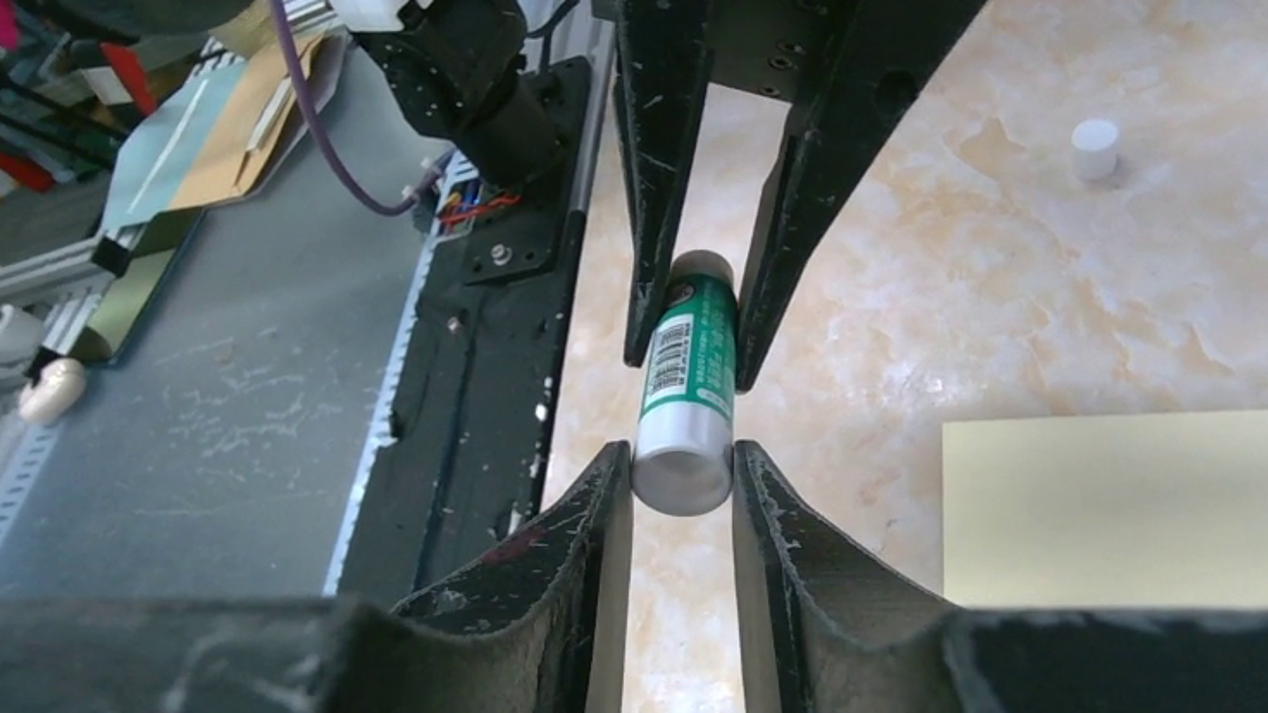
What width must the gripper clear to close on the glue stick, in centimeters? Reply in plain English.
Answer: About 1.8 cm.
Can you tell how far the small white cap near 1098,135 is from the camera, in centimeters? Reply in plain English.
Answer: 34.0 cm, roughly.
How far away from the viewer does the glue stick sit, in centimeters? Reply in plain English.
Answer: The glue stick sits about 14.0 cm away.
